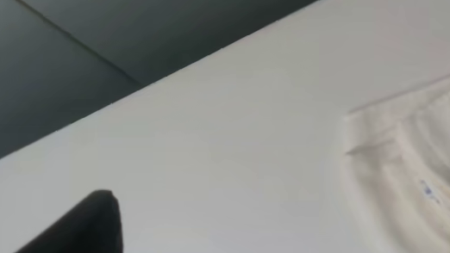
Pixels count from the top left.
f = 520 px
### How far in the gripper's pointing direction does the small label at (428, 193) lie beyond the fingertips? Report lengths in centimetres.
Roughly 27.2 cm.

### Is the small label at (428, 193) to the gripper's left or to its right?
Right.

